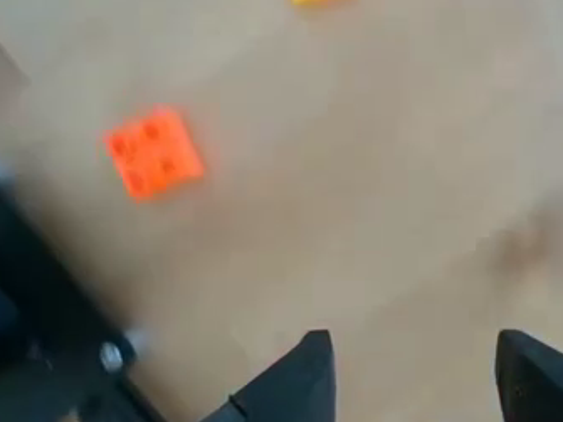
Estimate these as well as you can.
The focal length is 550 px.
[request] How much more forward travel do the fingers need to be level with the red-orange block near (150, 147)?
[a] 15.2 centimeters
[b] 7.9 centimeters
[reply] [a] 15.2 centimeters
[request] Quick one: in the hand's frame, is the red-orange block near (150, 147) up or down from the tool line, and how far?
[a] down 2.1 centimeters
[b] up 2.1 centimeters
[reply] [b] up 2.1 centimeters
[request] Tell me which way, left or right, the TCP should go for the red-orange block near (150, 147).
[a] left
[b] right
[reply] [a] left
